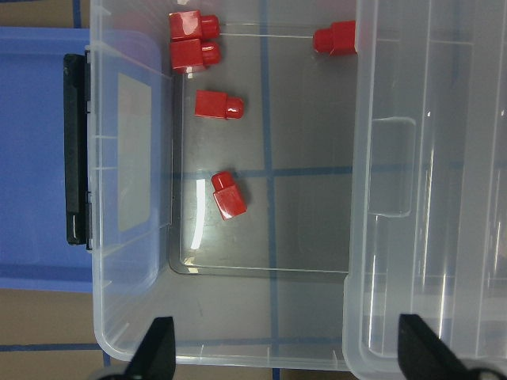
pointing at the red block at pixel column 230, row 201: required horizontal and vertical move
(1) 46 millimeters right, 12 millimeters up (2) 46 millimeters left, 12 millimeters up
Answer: (2)
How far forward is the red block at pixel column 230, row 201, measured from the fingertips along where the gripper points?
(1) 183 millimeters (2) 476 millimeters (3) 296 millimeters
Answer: (3)
